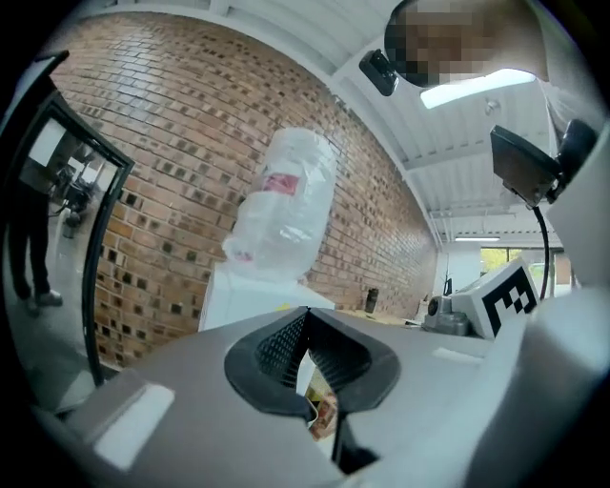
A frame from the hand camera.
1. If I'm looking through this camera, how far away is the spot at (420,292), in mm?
Maybe 2369 millimetres.
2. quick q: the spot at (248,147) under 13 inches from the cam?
no
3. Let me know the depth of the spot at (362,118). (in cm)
115.1 centimetres from the camera.
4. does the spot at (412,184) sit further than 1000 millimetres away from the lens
yes
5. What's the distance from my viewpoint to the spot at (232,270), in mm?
Close to 280 millimetres.
